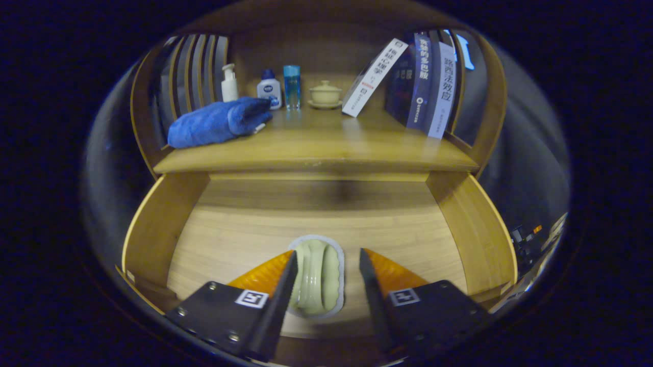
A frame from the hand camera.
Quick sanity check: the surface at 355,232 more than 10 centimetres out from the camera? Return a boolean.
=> true
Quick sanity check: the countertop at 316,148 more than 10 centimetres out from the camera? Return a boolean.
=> true
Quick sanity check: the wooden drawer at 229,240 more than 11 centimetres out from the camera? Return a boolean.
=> true
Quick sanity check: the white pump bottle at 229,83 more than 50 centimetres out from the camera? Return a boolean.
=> false
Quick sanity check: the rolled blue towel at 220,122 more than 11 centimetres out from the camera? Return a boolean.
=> true
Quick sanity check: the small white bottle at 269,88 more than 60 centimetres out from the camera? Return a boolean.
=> false
